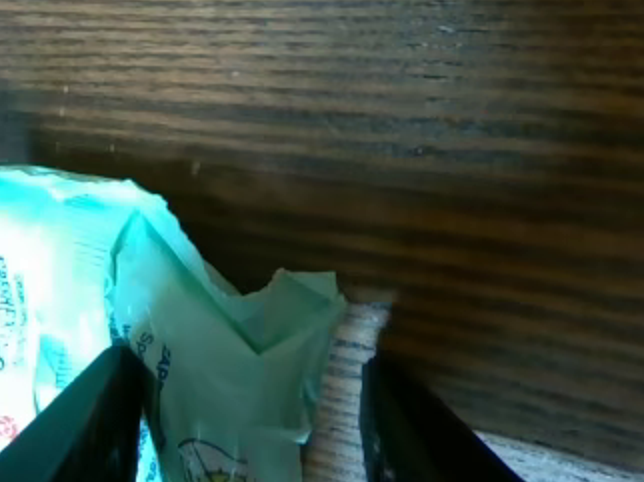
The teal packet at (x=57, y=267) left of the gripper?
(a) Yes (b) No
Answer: a
